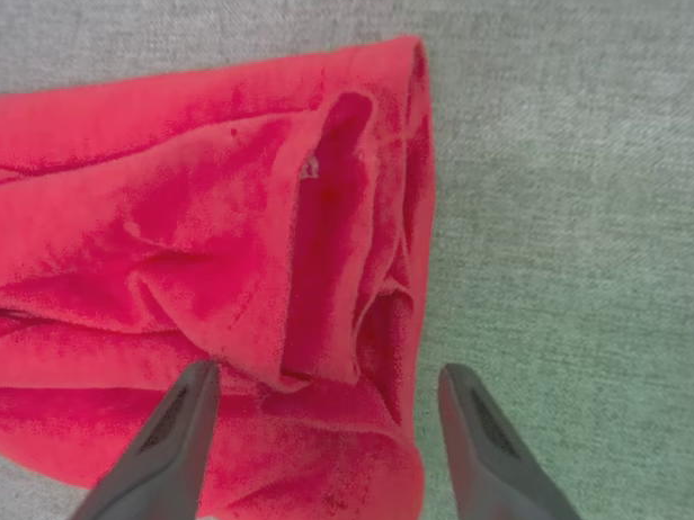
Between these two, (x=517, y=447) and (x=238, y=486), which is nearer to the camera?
(x=517, y=447)

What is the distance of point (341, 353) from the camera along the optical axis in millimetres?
107

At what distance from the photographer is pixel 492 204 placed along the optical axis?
0.389 feet

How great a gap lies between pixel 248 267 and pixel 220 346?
17 mm

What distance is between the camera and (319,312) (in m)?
0.108

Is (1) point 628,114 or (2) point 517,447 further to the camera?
(1) point 628,114

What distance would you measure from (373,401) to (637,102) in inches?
3.12

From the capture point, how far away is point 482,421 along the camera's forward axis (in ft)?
0.296

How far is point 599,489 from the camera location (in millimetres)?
116

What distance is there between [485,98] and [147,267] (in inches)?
3.14

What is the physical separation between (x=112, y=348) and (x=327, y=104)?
0.072m

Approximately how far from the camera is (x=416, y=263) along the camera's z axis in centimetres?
11.6

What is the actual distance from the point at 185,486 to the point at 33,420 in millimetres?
75

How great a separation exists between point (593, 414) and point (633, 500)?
1.9 cm

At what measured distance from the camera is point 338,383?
0.370 feet

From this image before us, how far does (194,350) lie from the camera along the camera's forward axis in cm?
11.9

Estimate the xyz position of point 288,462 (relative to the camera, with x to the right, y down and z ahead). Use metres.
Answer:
(-0.013, 0.045, 0.120)

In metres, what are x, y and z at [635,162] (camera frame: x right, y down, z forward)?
(0.057, -0.019, 0.114)

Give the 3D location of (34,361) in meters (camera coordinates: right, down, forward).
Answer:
(-0.074, 0.024, 0.128)

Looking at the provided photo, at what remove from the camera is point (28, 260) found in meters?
0.122
